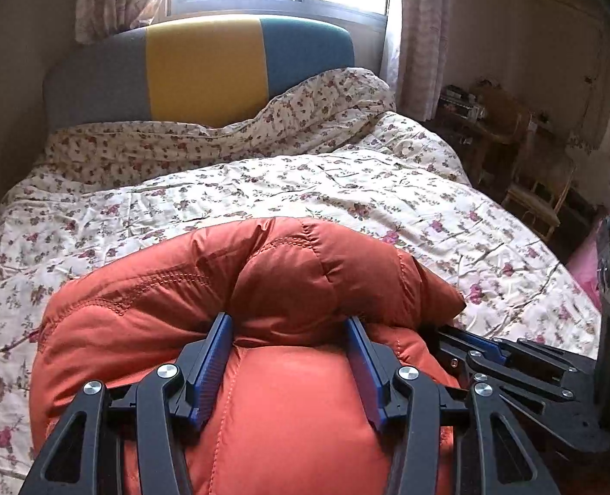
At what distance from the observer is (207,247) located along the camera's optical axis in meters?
0.127

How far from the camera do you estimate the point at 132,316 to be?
0.332 ft

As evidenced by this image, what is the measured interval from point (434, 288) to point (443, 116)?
1.563 m

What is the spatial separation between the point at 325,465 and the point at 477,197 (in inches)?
20.02

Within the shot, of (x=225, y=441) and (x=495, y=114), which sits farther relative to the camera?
(x=495, y=114)

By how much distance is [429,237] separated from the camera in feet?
1.037

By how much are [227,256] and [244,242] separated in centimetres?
1.1

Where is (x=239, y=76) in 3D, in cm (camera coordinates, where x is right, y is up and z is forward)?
(-20.2, 55.5, 70.5)

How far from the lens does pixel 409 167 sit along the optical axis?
599 mm

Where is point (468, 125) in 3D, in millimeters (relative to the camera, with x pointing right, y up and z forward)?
(955, 708, 1199)

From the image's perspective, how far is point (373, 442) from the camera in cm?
6.5

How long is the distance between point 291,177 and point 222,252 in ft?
1.398

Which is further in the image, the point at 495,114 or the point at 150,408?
the point at 495,114

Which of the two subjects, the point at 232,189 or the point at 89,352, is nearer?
the point at 89,352

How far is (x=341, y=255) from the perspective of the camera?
0.128 metres

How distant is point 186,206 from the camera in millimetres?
395

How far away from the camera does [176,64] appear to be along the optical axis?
1.949ft

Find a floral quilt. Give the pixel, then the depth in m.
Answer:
(290, 185), 0.503 m
